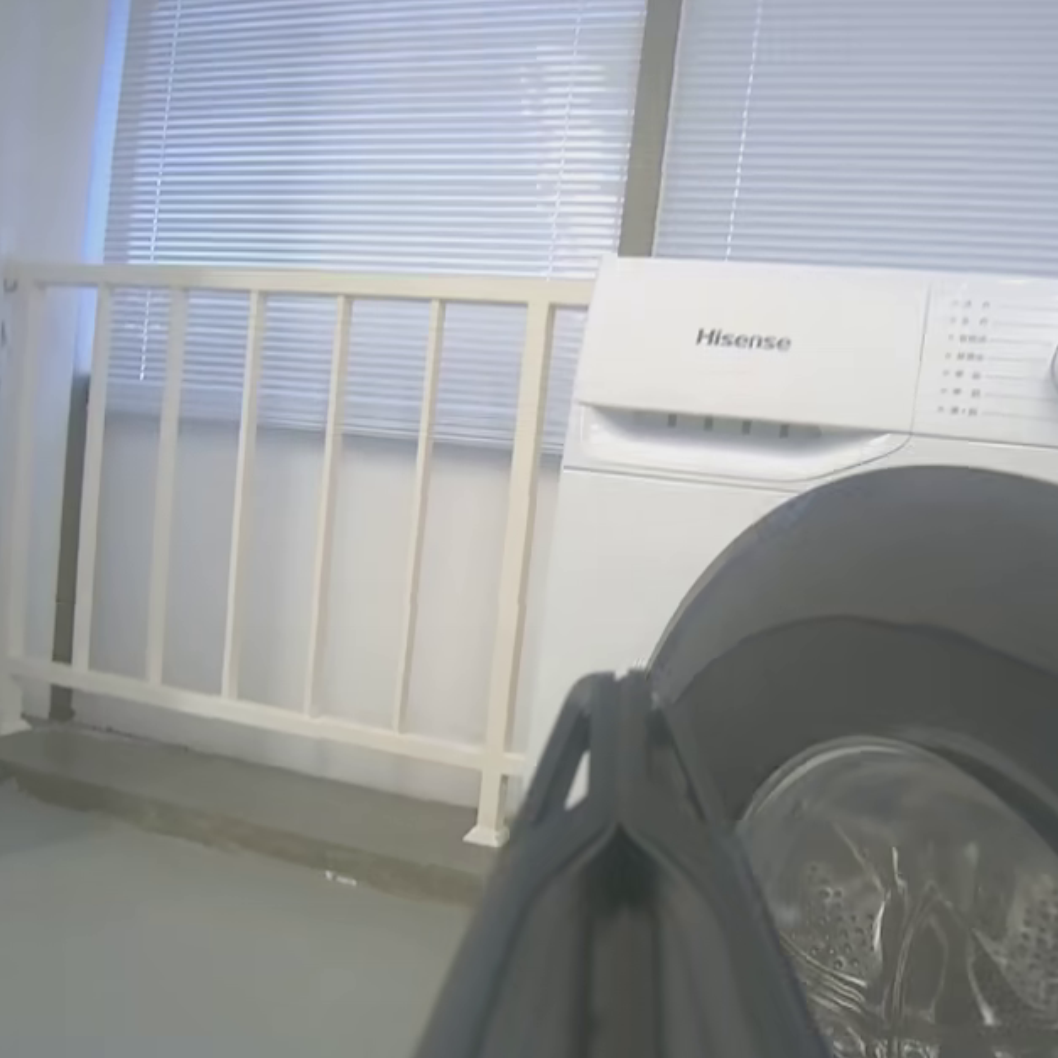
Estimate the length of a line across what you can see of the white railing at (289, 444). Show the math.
Physical span ≈ 77.2 cm
Endpoints: (273, 730), (300, 272)
Span in pixels = √((300 − 273)² + (730 − 272)²) = 459 px
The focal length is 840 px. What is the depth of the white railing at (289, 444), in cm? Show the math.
Distance from the camera = focal length × physical span ÷ span in pixels = 840 × 77.2 ÷ 459 = 141.3 cm
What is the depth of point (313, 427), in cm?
139.5
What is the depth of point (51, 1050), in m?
0.883
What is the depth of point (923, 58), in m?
1.295
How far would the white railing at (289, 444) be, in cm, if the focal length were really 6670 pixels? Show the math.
Distance from the camera = focal length × physical span ÷ span in pixels = 6670 × 77.2 ÷ 459 = 1121.8 cm
